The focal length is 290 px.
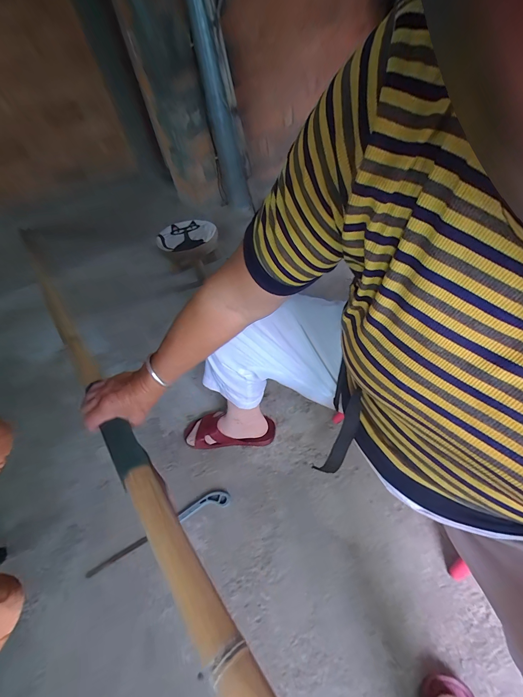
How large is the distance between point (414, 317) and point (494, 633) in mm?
664

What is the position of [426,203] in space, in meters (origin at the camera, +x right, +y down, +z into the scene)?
(0.103, -0.090, 0.183)

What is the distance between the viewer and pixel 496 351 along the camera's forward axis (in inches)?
7.49

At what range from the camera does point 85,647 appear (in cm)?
55.2

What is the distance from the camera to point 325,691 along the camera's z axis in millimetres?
492

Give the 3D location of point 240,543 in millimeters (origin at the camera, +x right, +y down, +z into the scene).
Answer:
(-45, 430, 647)

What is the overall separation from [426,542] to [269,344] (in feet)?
1.777

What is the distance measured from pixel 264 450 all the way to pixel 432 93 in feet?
2.451

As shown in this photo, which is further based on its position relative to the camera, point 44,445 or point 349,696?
point 44,445

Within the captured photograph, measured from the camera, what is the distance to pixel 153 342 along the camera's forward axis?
3.832ft

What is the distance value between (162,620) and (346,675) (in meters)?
0.348

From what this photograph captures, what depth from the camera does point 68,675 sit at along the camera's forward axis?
20.83 inches

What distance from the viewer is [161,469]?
76.6 centimetres

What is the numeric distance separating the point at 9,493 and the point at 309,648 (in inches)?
30.51

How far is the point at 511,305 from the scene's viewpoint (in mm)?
177

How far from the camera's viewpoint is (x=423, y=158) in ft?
0.573

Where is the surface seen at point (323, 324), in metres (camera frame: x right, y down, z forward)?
(0.103, -0.039, 0.489)

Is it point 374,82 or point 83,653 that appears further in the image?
point 83,653

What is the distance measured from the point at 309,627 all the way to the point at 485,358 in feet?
2.056

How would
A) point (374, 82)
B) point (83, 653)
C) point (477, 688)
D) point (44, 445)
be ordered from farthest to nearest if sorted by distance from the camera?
point (44, 445) → point (83, 653) → point (477, 688) → point (374, 82)

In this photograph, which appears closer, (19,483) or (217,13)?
(19,483)

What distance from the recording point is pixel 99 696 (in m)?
0.512

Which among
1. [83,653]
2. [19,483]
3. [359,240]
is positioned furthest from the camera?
[19,483]
